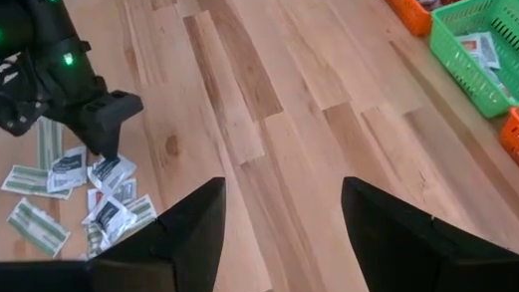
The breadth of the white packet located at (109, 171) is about 0.049 metres.
